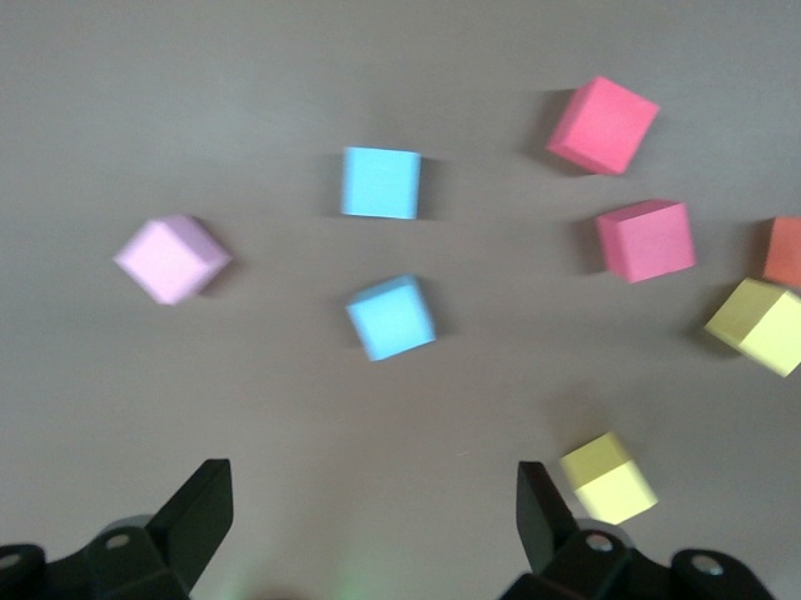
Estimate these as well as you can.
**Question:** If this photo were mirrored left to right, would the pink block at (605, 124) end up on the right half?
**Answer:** No

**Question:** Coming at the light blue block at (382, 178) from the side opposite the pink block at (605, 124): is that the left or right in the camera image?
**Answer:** Left

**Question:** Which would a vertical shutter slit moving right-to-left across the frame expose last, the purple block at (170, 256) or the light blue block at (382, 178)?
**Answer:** The purple block

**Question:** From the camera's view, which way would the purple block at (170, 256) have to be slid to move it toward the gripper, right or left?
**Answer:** Right

